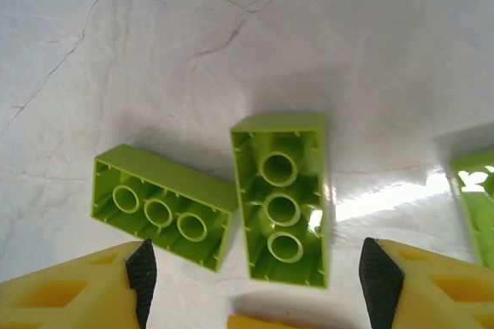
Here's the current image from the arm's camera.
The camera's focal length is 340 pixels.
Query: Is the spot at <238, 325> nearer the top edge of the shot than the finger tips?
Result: No.
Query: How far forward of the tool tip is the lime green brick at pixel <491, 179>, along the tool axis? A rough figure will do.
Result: About 1in.
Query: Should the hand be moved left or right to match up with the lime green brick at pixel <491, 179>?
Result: Hmm, right.
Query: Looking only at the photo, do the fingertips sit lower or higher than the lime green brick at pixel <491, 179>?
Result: In the photo, the fingertips appear lower than the lime green brick at pixel <491, 179>.
